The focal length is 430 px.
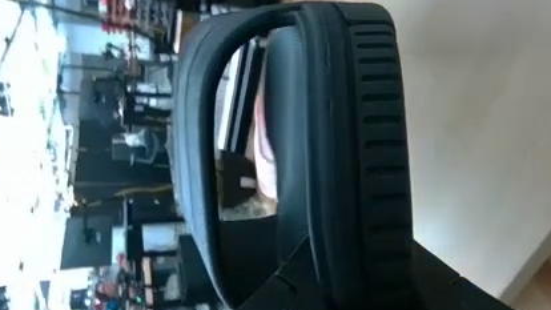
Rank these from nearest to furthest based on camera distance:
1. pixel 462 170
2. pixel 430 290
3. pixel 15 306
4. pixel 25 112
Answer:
pixel 430 290
pixel 462 170
pixel 15 306
pixel 25 112

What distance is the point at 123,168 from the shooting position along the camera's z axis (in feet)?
16.41

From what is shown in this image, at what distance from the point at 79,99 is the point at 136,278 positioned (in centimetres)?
216.7

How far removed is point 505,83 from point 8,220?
5071 mm

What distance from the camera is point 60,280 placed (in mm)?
4362

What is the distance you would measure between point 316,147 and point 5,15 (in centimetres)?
547.2

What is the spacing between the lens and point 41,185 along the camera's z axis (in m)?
4.70

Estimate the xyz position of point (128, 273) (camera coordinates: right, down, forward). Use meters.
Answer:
(-1.425, 1.165, 4.355)

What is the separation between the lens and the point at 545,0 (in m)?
0.17

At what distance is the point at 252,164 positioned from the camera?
0.73 meters

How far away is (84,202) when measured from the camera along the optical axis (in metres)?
4.75

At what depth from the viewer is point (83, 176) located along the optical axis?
4.85 m

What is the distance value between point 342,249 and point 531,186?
143mm

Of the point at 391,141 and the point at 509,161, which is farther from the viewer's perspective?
the point at 509,161

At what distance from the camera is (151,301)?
3.95 metres

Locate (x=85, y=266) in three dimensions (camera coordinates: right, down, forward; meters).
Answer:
(-1.819, 1.087, 4.343)

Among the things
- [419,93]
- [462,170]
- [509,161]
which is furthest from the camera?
[419,93]

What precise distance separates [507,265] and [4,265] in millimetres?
4935

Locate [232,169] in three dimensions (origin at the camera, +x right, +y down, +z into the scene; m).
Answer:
(-0.066, 0.024, 0.697)

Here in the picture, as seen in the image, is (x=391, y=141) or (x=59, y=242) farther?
(x=59, y=242)

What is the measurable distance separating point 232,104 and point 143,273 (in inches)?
149.77

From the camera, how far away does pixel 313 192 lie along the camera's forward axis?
0.251ft

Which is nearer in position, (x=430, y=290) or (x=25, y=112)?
(x=430, y=290)
